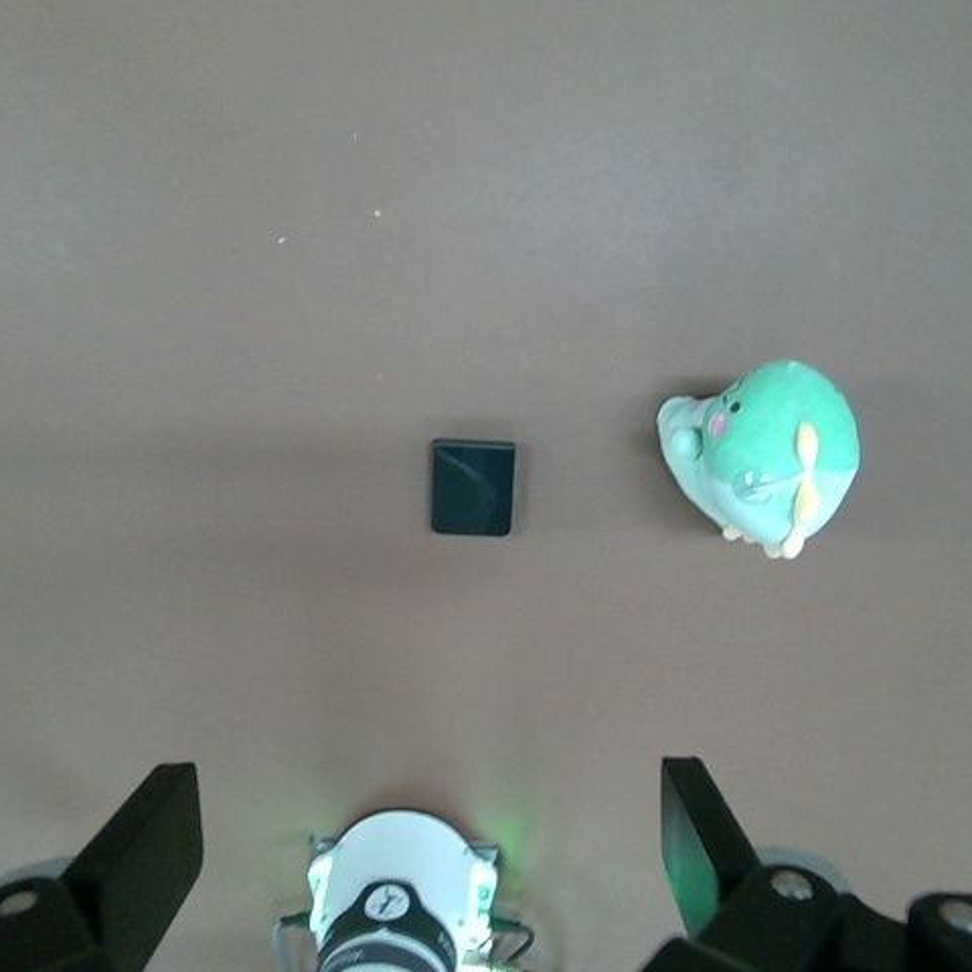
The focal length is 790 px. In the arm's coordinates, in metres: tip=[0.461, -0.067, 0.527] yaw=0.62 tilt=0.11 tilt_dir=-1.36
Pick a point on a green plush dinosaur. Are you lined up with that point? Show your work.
Green plush dinosaur: at (766, 456)
Going straight down, the gripper lands at: (491, 423)
Gap right in the image ≈ 0.183 m
Gap up in the image ≈ 0.002 m
Image right, in the arm's axes = (cos(yaw), sin(yaw)) = (cos(0.62), sin(0.62)) = (0.814, 0.581)
Image up, in the arm's axes = (-sin(yaw), cos(yaw)) = (-0.581, 0.814)
Move = gap right × image right + gap up × image up = 0.183 × (0.814, 0.581) + 0.002 × (-0.581, 0.814) = (0.148, 0.108) m
New position = tip + move = (0.461, -0.067) + (0.148, 0.108) = (0.609, 0.041) m
Distance to move = √(0.148² + 0.108²) = 0.183 m
Lined up (within 0.02 m)? 0.183 ≥ 0.02, so no
